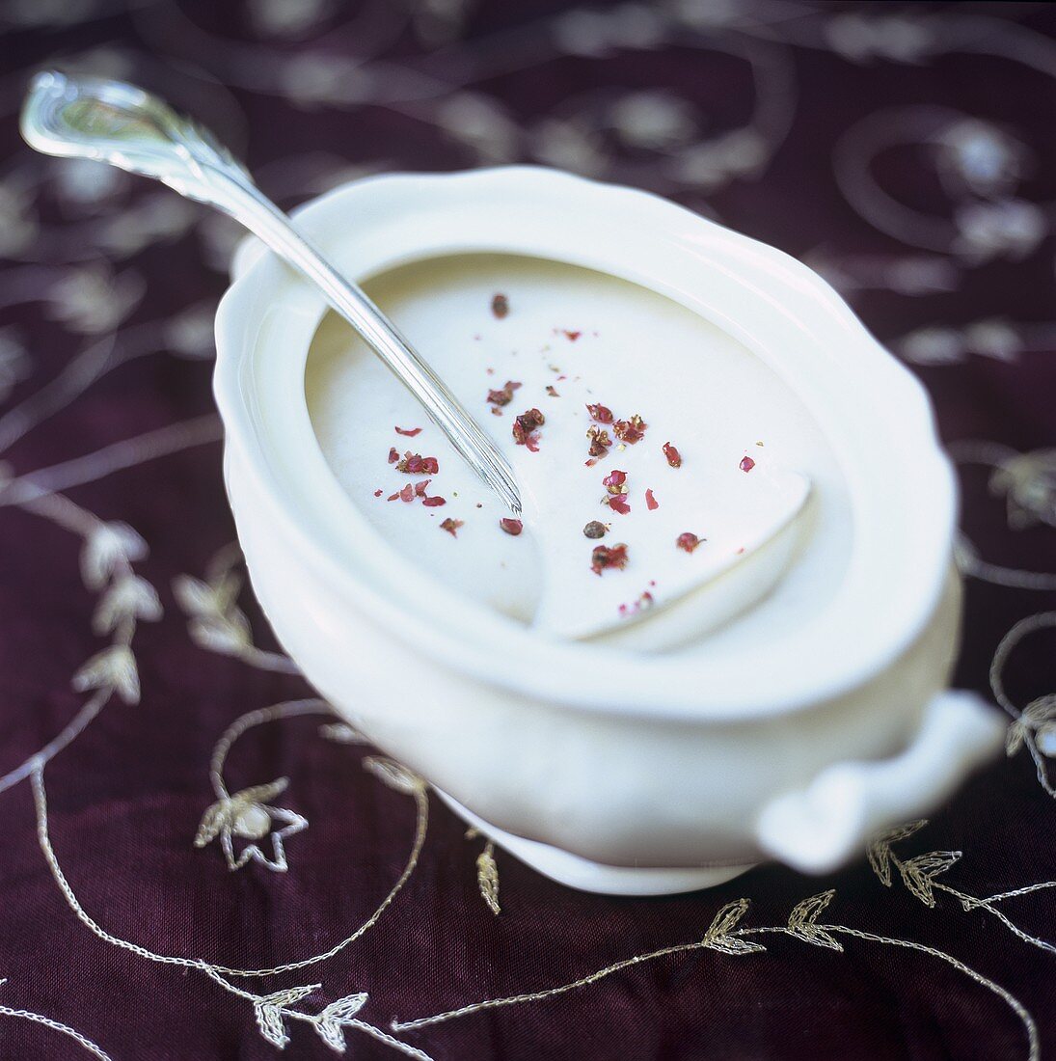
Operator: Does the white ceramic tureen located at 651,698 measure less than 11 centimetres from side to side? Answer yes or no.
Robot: No.
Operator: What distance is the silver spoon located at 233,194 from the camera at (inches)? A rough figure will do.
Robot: Around 19 inches.
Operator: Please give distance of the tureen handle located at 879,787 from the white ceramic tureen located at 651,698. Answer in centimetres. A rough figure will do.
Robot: Around 5 centimetres.
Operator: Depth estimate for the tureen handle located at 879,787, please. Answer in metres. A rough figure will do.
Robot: Around 0.36 metres.
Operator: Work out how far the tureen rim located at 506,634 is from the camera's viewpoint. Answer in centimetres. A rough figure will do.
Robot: Around 38 centimetres.
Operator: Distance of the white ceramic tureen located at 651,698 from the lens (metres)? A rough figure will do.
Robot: Around 0.37 metres.
